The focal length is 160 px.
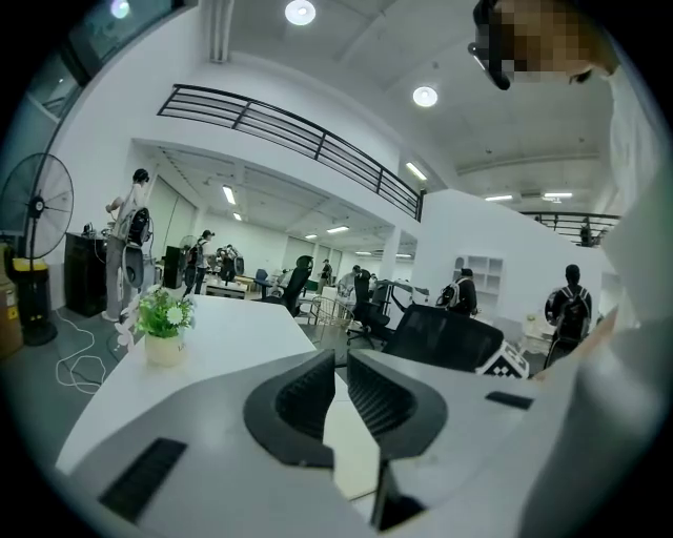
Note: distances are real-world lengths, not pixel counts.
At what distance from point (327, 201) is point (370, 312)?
2.58 metres

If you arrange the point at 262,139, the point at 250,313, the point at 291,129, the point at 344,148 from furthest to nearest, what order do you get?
the point at 344,148
the point at 291,129
the point at 262,139
the point at 250,313

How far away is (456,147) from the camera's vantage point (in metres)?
3.56

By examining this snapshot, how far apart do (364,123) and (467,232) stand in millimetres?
3482

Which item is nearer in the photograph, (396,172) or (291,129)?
(291,129)

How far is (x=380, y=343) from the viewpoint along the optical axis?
2542 mm

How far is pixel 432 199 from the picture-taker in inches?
142.65

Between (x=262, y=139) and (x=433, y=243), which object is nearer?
(x=262, y=139)

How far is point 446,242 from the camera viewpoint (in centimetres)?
313.5

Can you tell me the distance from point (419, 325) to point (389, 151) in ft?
14.51

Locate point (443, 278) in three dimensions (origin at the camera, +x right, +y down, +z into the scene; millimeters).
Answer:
(2261, 205, 3017)

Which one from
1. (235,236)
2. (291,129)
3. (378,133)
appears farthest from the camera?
(235,236)

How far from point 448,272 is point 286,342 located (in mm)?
3487

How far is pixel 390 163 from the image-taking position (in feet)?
11.45

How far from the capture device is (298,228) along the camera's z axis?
538.9 cm

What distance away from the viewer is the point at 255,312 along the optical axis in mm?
784

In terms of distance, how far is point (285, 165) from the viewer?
2.19 meters

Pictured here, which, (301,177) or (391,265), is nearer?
(301,177)

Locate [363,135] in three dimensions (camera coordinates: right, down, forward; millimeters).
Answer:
(609, -3158, 3032)

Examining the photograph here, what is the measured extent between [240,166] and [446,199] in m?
4.54

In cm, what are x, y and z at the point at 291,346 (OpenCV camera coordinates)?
(-17.4, 29.5, 55.9)

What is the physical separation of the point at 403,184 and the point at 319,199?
2.15 meters

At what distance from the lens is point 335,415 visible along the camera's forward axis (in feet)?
0.92
